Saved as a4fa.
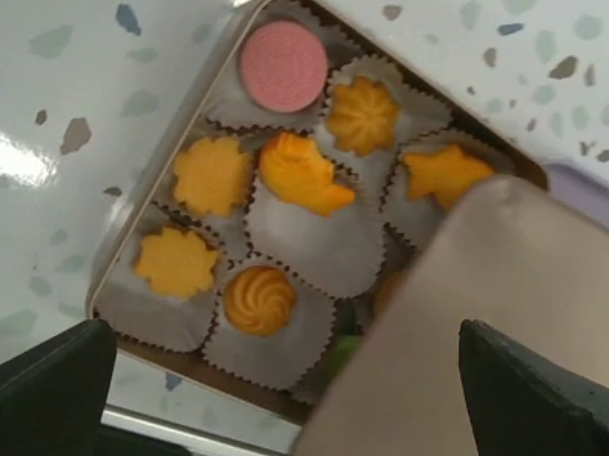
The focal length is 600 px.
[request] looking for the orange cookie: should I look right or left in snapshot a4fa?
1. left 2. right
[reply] 1. left
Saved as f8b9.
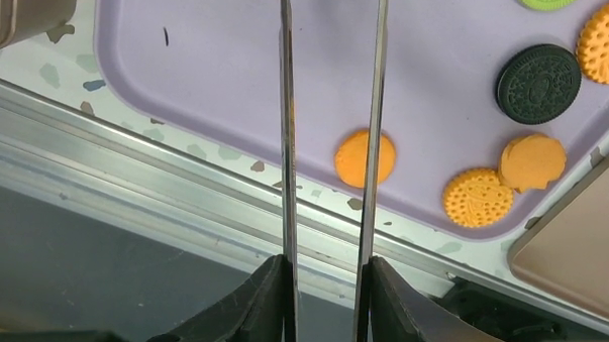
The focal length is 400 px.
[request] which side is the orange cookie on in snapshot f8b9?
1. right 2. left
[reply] 1. right
